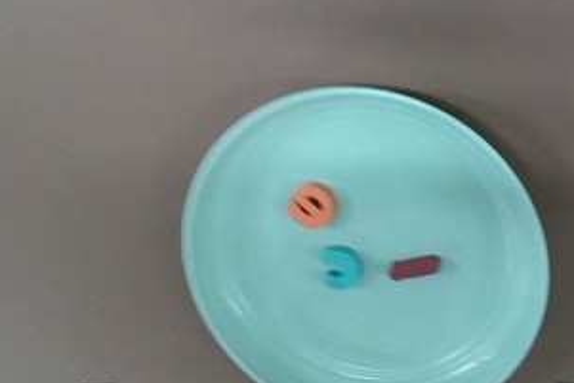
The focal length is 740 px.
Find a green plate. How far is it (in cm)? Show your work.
Location: (386, 351)
Edge pixels: (184, 257), (546, 257)
Size in pixels = 546 - 184 = 362 px
Actual size ≈ 19.6 cm
Distance = focal length * actual size / size in pixels = 740 * 19.6 / 362 = 40.1 cm
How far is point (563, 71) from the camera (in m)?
0.37
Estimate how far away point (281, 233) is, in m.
0.42
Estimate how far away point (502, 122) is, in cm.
38.1
